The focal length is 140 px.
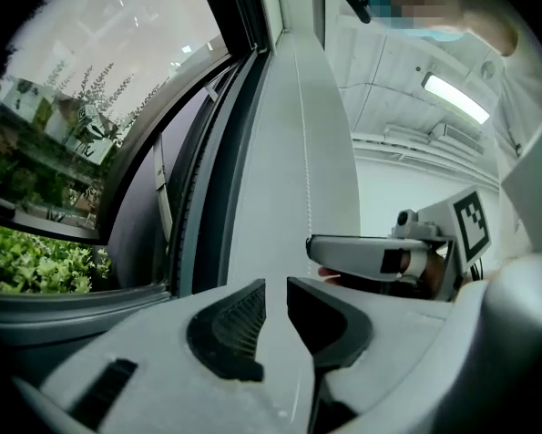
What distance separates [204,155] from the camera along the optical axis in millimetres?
206

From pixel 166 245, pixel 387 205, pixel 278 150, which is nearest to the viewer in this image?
pixel 166 245

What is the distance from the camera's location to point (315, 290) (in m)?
0.075

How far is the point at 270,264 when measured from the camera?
0.226 m

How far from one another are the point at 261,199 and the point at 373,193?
6.450 feet

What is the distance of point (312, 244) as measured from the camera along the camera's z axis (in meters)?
0.127

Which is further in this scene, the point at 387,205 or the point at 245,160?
the point at 387,205

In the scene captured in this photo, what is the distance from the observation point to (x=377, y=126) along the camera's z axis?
4.551 feet

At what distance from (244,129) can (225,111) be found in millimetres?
56

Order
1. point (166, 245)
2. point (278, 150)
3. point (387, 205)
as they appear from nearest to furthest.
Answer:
1. point (166, 245)
2. point (278, 150)
3. point (387, 205)

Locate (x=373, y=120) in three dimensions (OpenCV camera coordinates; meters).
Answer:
(1.363, -1.263, 1.332)

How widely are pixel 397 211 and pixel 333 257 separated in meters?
2.156

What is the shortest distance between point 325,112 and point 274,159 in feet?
0.596

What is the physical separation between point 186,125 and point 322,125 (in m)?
0.355

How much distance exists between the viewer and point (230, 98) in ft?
0.793

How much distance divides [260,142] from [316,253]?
0.263m

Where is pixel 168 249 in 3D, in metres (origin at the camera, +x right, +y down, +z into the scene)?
(-0.163, 0.052, 0.186)

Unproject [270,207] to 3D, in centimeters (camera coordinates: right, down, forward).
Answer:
(-0.2, -1.7, 24.7)

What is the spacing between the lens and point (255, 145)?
283 mm

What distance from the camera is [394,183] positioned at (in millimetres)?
1549

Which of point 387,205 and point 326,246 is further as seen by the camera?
point 387,205

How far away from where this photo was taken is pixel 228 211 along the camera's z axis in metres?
0.228

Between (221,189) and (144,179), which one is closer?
(221,189)
